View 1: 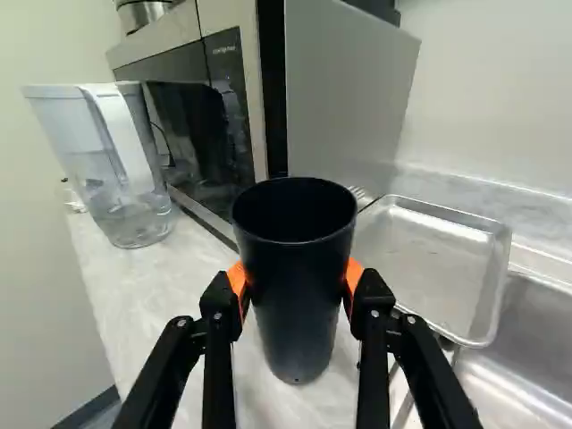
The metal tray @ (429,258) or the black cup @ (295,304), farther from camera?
Of the two, the metal tray @ (429,258) and the black cup @ (295,304), the farther is the metal tray.
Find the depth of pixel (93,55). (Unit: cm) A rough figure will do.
From the look of it, pixel (93,55) is 51 cm from the camera.
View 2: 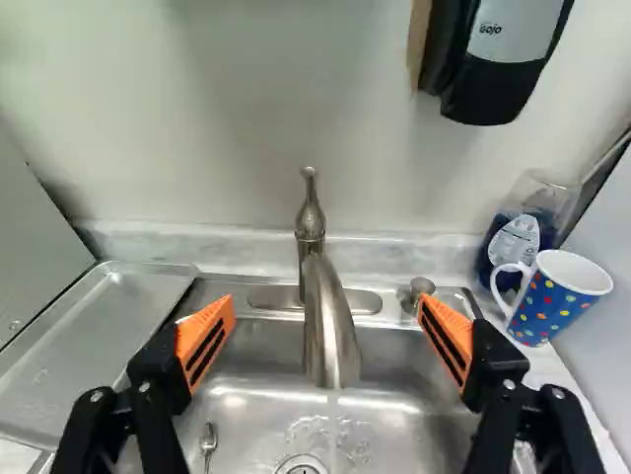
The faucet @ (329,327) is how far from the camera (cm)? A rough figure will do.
From the look of it, the faucet @ (329,327) is 20 cm from the camera.
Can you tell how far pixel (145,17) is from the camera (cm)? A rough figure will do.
The photo places pixel (145,17) at a depth of 30 cm.
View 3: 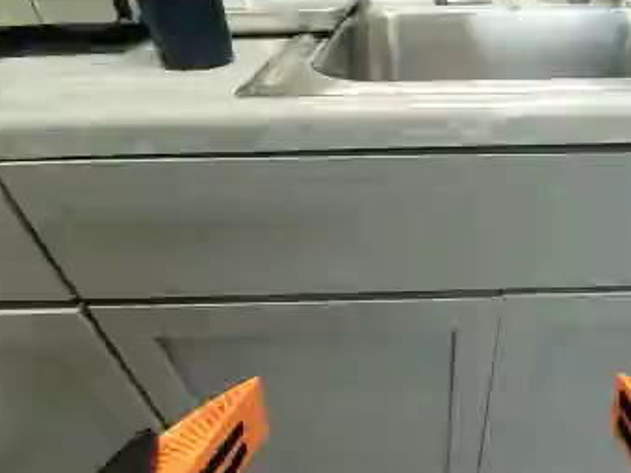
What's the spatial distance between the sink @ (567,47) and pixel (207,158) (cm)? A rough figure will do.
The straight-line distance between the sink @ (567,47) and pixel (207,158) is 63 cm.
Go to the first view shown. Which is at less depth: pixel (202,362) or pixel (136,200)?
In the comparison between pixel (202,362) and pixel (136,200), the closer to the camera is pixel (202,362).
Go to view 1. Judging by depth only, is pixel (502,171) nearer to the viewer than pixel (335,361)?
No
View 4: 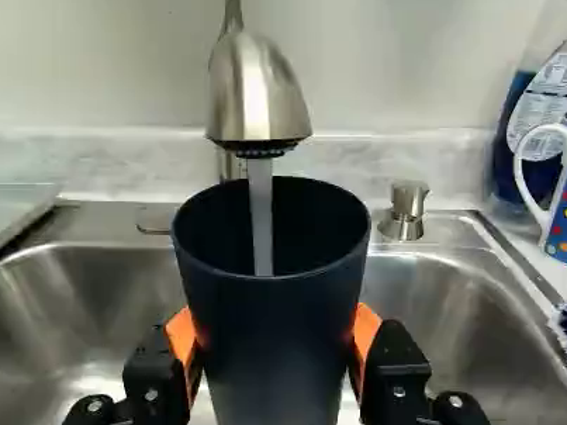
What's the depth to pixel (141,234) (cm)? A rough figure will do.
Relative to the camera, pixel (141,234) sits at a depth of 40 cm.
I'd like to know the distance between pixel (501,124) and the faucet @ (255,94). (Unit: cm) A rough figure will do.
The straight-line distance between pixel (501,124) and the faucet @ (255,94) is 38 cm.
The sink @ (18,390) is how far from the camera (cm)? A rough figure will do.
The sink @ (18,390) sits 35 cm from the camera.
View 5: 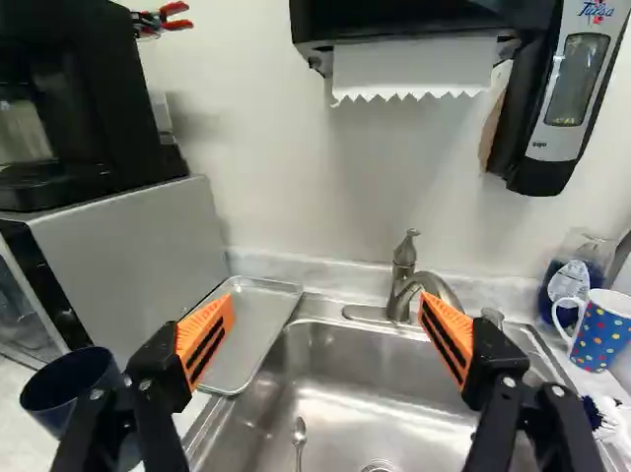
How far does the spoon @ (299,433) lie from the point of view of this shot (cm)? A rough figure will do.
The range from the camera to the spoon @ (299,433) is 53 cm.
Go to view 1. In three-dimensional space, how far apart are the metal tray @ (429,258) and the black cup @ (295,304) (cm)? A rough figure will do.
The direct distance between the metal tray @ (429,258) and the black cup @ (295,304) works out to 33 cm.
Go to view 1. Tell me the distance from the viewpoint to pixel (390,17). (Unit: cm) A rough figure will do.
The distance between the camera and pixel (390,17) comes out to 34 cm.
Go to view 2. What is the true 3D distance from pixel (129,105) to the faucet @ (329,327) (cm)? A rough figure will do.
Measured in 3D, the distance from pixel (129,105) to the faucet @ (329,327) is 46 cm.
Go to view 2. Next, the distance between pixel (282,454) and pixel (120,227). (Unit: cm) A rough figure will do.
The direct distance between pixel (282,454) and pixel (120,227) works out to 57 cm.
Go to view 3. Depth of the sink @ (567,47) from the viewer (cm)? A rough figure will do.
In camera coordinates, the sink @ (567,47) has a depth of 70 cm.
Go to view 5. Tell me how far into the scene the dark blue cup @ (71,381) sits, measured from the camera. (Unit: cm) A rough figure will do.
The depth of the dark blue cup @ (71,381) is 29 cm.
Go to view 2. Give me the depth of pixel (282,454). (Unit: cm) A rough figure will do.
The camera depth at pixel (282,454) is 44 cm.
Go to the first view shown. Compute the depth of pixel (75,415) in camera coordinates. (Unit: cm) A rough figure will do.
Along the camera's viewing axis, pixel (75,415) is 81 cm out.
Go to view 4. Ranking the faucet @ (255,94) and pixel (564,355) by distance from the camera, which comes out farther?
Comparing how far the faucet @ (255,94) and pixel (564,355) are from the camera, the farther is pixel (564,355).
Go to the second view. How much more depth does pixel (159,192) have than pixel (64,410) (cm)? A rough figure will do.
Along the optical axis, pixel (159,192) is offset behind pixel (64,410) by 15 cm.
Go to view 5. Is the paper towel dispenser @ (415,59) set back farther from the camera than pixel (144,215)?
No
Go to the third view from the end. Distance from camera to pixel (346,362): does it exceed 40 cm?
Yes
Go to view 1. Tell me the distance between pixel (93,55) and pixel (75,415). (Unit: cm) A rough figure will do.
The estimated distance from pixel (75,415) to pixel (93,55) is 129 cm.
